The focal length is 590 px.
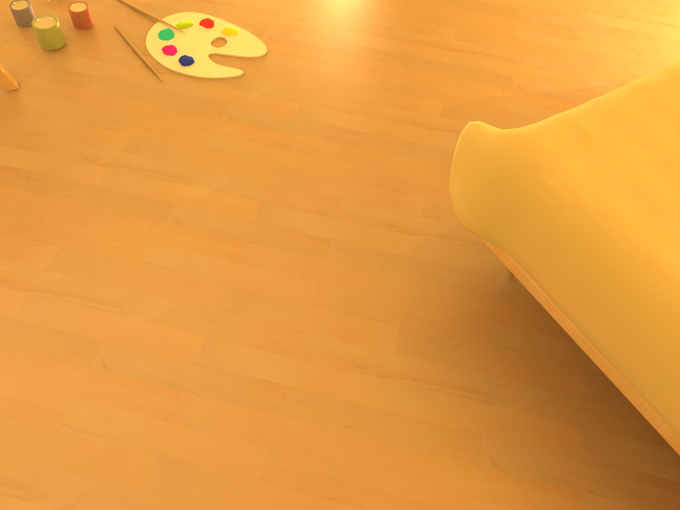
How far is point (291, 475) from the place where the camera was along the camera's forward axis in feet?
3.61

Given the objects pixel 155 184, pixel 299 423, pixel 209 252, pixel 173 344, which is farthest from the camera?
pixel 155 184

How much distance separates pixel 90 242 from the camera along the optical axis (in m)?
1.37

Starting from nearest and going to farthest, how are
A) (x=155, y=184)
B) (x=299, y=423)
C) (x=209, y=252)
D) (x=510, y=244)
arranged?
(x=510, y=244)
(x=299, y=423)
(x=209, y=252)
(x=155, y=184)

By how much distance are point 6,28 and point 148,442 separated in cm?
142

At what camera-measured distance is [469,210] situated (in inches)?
43.4

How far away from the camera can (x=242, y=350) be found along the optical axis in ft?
4.07

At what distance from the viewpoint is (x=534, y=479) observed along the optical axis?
1.13 metres

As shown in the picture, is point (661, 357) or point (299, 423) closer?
point (661, 357)

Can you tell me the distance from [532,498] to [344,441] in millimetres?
367

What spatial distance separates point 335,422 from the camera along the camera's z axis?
1164 mm

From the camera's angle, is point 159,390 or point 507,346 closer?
point 159,390

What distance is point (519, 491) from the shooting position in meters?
1.11

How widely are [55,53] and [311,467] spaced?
56.4 inches

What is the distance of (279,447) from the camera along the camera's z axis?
1126mm

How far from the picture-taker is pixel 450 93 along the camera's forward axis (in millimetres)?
1777

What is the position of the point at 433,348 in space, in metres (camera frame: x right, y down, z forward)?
(0.20, 0.20, 1.27)

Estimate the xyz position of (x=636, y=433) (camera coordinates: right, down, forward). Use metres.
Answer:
(0.60, 0.36, 1.20)

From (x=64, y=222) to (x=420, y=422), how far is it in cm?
94

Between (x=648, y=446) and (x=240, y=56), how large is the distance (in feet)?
4.90

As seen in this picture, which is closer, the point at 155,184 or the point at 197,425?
the point at 197,425

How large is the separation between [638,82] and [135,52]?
4.55 feet

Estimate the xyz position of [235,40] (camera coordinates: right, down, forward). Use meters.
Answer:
(-0.33, -0.67, 1.84)
